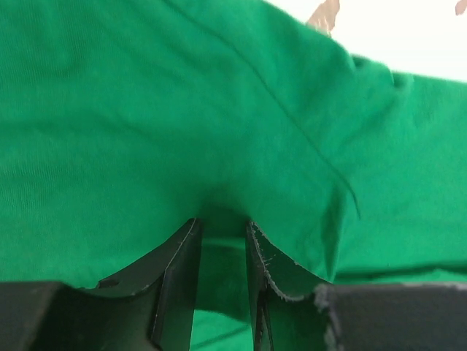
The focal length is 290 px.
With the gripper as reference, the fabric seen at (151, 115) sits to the left.
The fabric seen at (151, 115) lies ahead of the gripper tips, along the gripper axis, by 2.3 cm.
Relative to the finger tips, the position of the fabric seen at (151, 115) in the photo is higher.
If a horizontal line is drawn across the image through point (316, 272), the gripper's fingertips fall above it.
